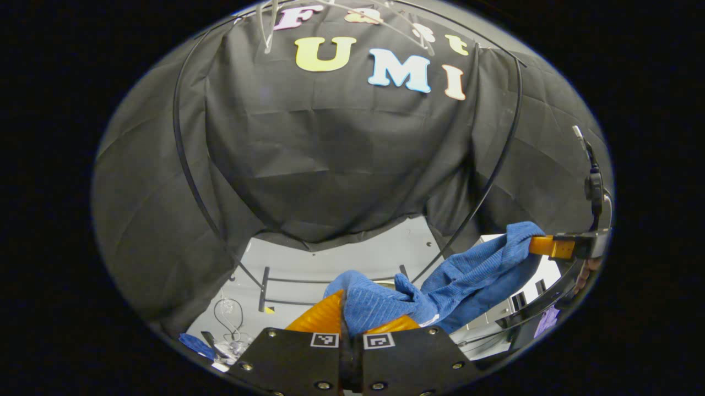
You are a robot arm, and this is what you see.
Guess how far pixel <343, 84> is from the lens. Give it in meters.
0.717 m from the camera.
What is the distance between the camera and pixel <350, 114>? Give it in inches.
Looks like 31.9 in.
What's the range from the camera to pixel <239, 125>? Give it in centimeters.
About 70.7 cm from the camera.
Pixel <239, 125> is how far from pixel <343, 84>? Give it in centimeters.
I'd say 59.7 cm.
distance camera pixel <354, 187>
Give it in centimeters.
The depth is 104.0 cm.
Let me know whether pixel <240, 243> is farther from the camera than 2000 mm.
No
